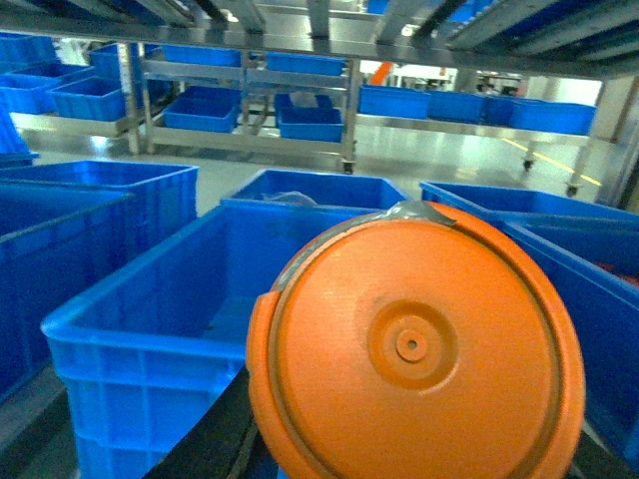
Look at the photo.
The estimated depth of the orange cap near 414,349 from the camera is sixty-two millimetres.
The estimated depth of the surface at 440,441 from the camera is sixty-one millimetres.
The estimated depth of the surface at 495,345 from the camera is sixty-three millimetres.
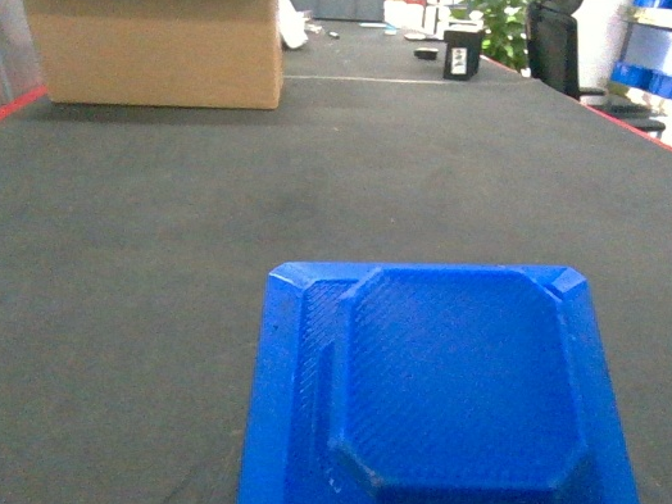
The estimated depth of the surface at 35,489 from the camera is three hundred twenty-five millimetres.
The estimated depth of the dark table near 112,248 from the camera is five hundred ninety-four millimetres.
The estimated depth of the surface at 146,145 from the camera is nine hundred two millimetres.
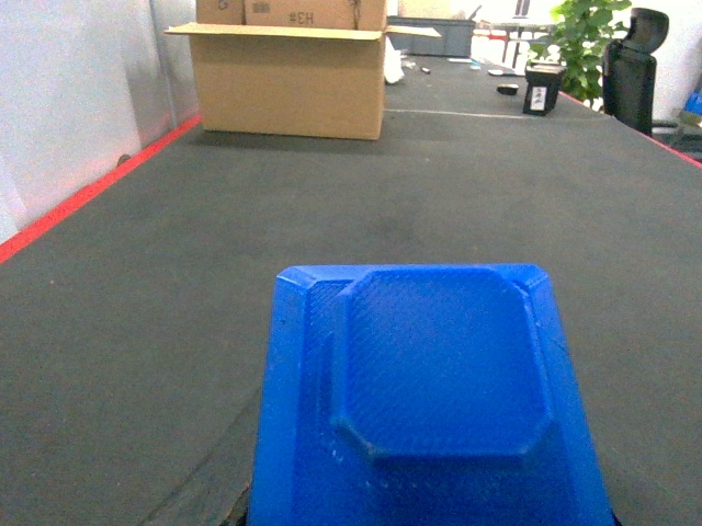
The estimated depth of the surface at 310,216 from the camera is seven hundred fifty-two millimetres.
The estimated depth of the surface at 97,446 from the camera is three hundred sixty-nine millimetres.
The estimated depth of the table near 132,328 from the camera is four hundred ninety-six millimetres.
